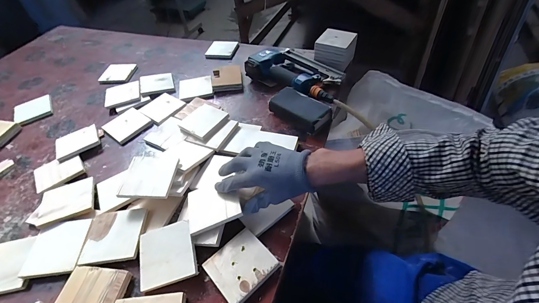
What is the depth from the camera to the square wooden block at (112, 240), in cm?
46.7
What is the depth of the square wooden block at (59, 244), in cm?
45.9
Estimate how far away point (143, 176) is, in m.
0.508
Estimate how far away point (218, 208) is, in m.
0.466
